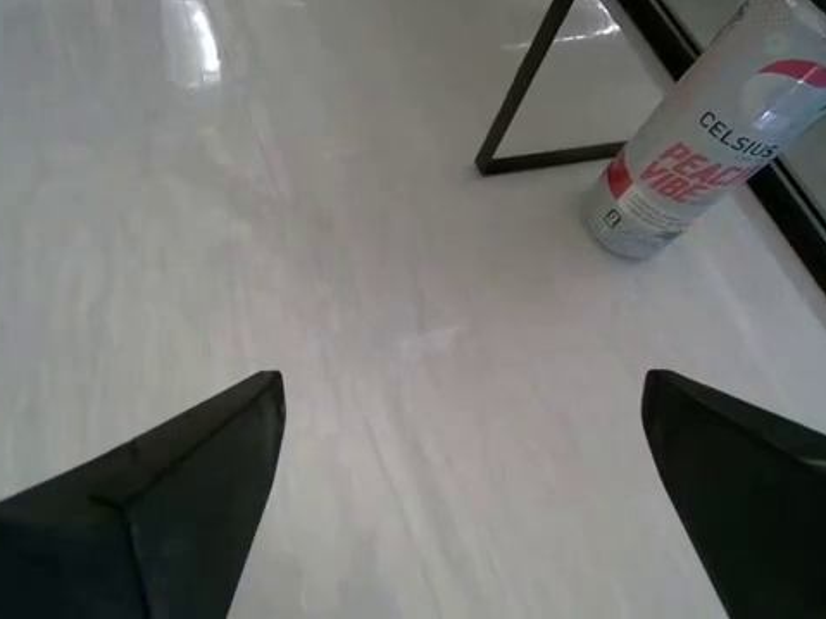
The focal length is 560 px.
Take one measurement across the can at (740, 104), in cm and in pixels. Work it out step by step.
Actual span ≈ 5.4 cm
Edge pixels: (702, 58), (780, 152)
Apparent span = √((780 − 702)² + (152 − 58)²) = 122 px
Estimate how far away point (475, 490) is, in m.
0.247
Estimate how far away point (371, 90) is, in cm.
34.0
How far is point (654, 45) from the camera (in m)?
0.434
